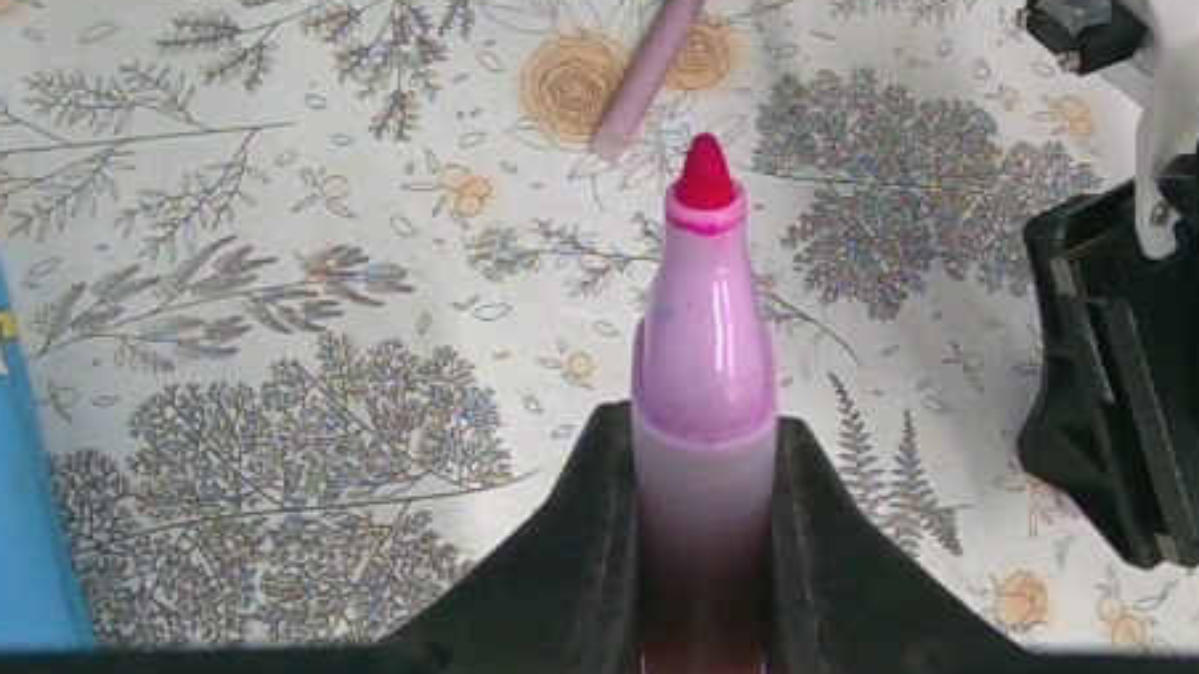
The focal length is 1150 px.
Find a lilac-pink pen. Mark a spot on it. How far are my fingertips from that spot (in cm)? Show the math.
Where the fingertips would meet: pixel (718, 437), depth ≈ 14.9 cm
Lilac-pink pen: pixel (701, 394), depth ≈ 10.5 cm
Forward = object depth - fingertip depth = 10.5 - 14.9 = -4.4 cm
Right of the fingertips ≈ -0.1 cm
Down from the fingertips ≈ -1.0 cm
Total distance = √(forward² + right² + down²) = √((-4.4)² + (-0.1)² + (-1.0)²) = 4.5 cm
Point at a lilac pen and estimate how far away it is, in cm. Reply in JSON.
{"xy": [685, 1], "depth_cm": 38.8}
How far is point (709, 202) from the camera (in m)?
0.100
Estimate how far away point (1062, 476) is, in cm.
35.1
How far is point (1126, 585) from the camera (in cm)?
37.7
